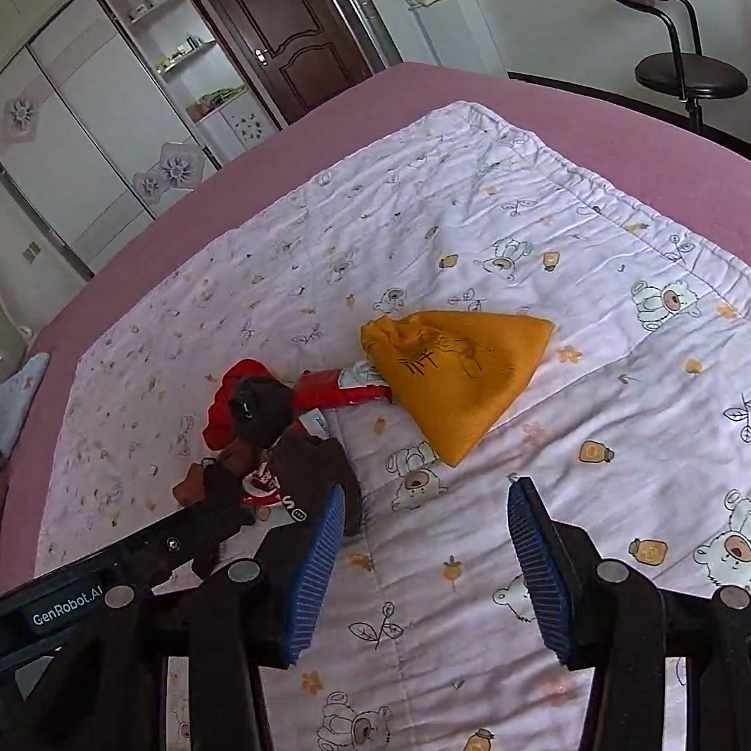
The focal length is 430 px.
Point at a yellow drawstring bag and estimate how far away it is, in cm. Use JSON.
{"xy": [462, 367], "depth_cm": 31.1}
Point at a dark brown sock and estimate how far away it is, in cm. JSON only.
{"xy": [314, 469], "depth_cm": 31.7}
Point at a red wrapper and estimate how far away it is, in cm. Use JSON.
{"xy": [331, 395], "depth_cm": 36.9}
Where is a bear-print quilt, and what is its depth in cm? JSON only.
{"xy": [673, 402], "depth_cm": 24.5}
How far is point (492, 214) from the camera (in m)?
0.439
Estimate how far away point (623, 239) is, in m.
0.346
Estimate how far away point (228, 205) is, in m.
0.975
